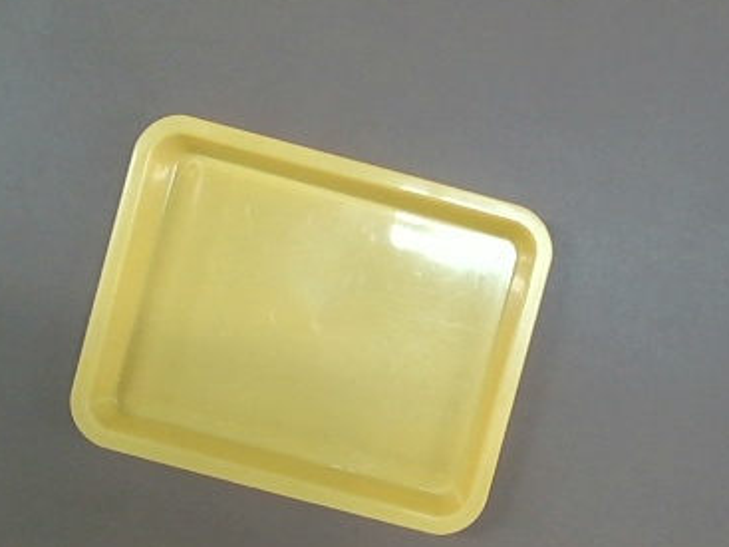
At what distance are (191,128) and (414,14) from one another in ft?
0.648

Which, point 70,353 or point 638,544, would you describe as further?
point 70,353

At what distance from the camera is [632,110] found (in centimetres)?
60.8

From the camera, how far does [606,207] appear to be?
1.995 ft

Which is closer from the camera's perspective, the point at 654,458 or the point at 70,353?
the point at 654,458

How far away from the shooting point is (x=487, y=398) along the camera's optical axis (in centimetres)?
60.5

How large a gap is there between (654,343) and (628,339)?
0.021 m

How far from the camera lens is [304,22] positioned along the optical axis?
63.2 centimetres

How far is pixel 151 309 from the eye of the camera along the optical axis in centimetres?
63.9

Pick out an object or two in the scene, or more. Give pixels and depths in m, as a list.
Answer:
- yellow tray (318, 327): 0.627 m

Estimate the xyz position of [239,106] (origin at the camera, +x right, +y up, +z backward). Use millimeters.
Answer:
(-99, 133, -635)

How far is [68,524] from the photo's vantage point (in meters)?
0.640

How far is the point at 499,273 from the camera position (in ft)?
2.020

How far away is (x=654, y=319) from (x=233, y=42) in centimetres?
40.6

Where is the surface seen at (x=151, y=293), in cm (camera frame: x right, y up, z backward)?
(-17.0, -1.7, -63.9)

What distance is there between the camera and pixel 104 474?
2.093 feet

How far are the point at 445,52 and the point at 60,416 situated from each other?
42.8 cm
